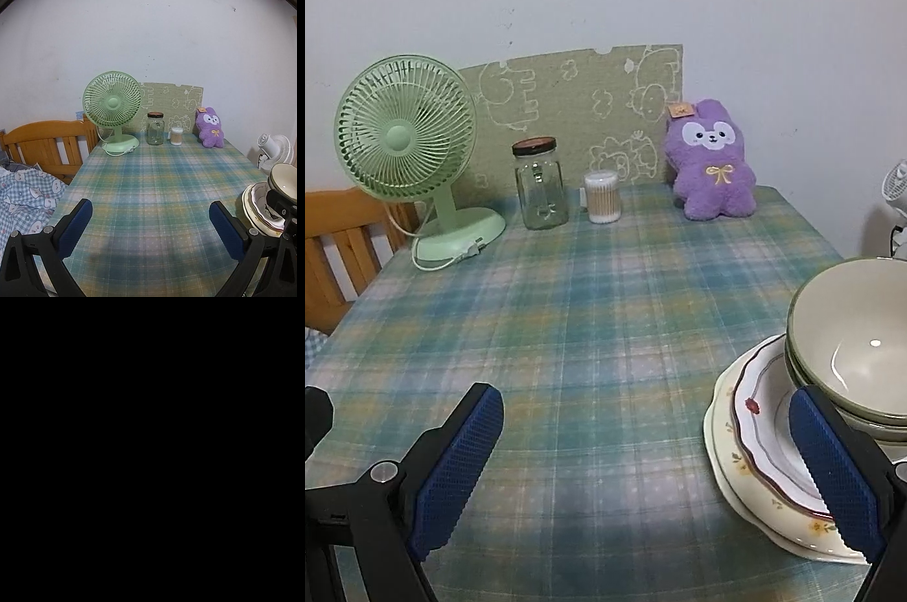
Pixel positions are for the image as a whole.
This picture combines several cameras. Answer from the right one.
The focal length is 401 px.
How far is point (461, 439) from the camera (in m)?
0.085
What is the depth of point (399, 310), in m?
0.459
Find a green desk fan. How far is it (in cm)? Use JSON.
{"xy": [408, 147], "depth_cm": 43.9}
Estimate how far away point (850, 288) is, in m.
0.237
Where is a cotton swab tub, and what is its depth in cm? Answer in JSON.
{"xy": [602, 198], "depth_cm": 61.8}
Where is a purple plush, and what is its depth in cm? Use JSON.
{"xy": [712, 159], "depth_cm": 60.8}
